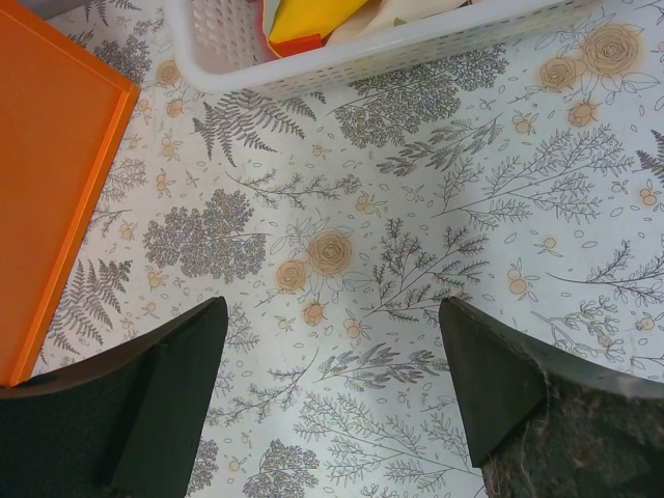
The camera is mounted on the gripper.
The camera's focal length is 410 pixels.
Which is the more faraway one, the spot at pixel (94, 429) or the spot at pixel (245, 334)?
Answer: That's the spot at pixel (245, 334).
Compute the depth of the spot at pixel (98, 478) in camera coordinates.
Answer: Somewhere near 7.1 centimeters.
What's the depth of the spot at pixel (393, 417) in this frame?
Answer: The spot at pixel (393, 417) sits about 33.5 centimeters away.
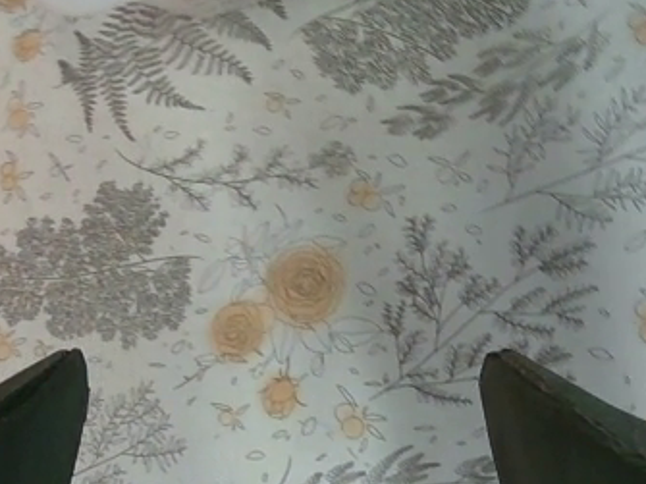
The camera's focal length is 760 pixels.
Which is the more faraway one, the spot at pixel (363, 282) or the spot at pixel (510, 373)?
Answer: That's the spot at pixel (363, 282).
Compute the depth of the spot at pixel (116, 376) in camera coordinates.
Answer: Somewhere near 38.8 centimeters.
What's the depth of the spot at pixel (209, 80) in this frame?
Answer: The spot at pixel (209, 80) sits about 39.7 centimeters away.
